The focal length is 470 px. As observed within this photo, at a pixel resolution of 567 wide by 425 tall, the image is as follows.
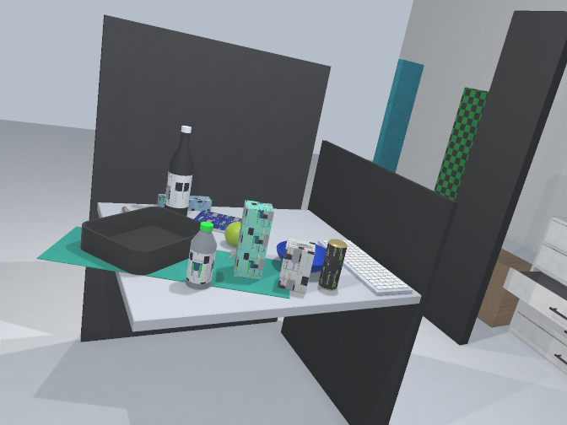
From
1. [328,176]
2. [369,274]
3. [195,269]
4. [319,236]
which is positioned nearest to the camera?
[195,269]

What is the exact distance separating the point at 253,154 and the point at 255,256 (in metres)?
0.715

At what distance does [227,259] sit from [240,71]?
2.455 feet

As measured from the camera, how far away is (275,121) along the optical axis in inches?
72.65

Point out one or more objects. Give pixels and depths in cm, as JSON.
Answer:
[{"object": "bin", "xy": [142, 237], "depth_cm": 136.8}, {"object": "bottle", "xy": [202, 258], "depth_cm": 112.1}, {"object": "keyboard", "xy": [370, 271], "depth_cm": 140.3}, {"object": "can", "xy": [332, 264], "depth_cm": 124.5}]

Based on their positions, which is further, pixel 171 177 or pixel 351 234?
pixel 351 234

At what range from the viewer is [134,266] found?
3.790 feet

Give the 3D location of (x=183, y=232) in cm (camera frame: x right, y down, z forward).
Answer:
(-29.9, 6.0, 143.1)

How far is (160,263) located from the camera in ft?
3.940

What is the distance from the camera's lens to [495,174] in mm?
2137

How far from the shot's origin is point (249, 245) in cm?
122.0

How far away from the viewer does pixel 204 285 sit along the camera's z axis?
3.773ft

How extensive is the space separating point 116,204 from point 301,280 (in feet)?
2.409

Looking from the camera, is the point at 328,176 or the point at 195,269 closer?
the point at 195,269

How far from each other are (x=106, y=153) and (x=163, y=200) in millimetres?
247

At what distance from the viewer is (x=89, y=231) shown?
1204 millimetres

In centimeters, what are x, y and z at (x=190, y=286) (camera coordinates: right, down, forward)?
(-22.4, 17.8, 114.8)

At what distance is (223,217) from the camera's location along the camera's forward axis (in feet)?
5.350
